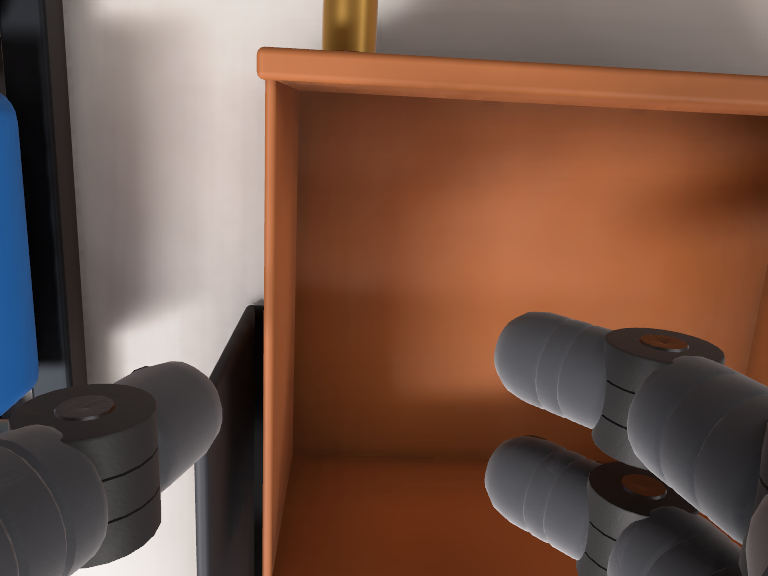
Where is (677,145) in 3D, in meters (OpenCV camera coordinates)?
(0.114, -0.055, 0.258)

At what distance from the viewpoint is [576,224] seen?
26.4 cm

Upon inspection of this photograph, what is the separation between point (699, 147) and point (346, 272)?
0.146m

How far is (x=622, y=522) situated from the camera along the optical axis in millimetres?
126

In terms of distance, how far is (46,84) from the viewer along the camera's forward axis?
23.5 centimetres

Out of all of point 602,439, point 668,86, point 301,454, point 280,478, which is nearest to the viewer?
point 602,439

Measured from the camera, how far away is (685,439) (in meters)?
0.104

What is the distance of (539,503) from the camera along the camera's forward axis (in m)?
0.141

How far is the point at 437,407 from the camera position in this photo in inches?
11.08

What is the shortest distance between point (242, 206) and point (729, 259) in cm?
19.9

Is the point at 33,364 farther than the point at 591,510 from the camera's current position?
Yes

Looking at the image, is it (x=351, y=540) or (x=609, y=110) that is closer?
(x=351, y=540)

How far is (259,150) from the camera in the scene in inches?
10.29

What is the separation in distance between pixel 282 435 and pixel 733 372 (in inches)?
6.06

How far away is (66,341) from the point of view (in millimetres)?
259

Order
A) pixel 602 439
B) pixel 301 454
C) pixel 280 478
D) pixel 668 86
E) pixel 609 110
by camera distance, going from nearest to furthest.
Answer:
pixel 602 439 < pixel 668 86 < pixel 280 478 < pixel 609 110 < pixel 301 454

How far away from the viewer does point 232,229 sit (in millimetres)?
269

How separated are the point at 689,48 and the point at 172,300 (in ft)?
0.753

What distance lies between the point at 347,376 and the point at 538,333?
148 mm

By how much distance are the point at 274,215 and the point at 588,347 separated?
90 mm

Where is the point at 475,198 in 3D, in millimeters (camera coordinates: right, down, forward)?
(36, -35, 259)

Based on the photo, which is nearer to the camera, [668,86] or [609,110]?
[668,86]

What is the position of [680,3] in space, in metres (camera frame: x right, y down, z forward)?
(0.114, -0.109, 0.255)
